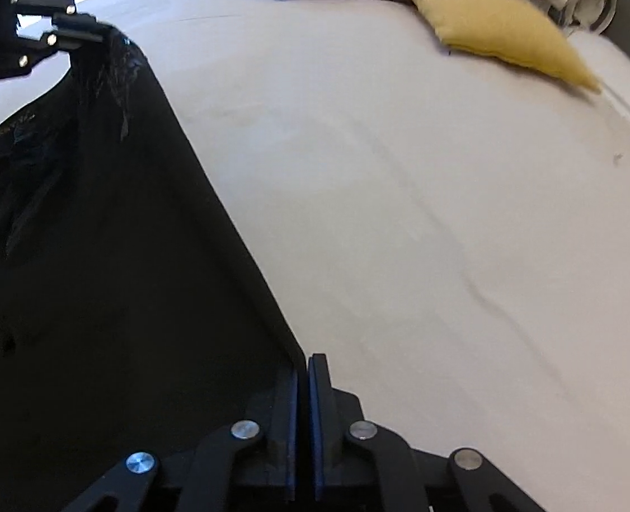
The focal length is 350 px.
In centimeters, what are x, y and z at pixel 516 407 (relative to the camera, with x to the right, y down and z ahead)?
(15.5, 11.2, 20.9)

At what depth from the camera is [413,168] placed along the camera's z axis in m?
0.321

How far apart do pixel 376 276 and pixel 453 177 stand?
0.148 metres

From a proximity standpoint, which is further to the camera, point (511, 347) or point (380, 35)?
point (380, 35)

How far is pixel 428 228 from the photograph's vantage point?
284 mm

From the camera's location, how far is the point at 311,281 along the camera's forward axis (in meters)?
0.248

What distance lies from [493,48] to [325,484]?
67.1 centimetres

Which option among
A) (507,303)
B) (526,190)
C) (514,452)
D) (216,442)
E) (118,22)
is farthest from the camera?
(118,22)

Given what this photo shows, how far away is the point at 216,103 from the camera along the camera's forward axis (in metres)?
0.351

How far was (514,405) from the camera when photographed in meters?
0.210

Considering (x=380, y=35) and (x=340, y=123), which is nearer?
(x=340, y=123)

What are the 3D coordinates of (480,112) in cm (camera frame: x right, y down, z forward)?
(22.1, -19.2, 39.1)

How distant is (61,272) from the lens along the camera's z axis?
183 mm

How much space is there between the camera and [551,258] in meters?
0.281

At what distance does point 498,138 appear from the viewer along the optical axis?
367mm

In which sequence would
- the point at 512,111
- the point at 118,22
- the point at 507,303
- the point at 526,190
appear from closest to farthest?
1. the point at 507,303
2. the point at 526,190
3. the point at 512,111
4. the point at 118,22

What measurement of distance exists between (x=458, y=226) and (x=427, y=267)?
59mm

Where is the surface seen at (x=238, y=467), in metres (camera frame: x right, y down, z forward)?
(-0.016, 0.047, 0.064)

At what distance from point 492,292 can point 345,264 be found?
0.127 meters

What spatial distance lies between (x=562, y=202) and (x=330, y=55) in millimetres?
360

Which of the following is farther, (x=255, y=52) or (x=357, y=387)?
(x=255, y=52)

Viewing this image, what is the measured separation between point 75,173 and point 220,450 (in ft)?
0.865

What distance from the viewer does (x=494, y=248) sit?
11.03 inches
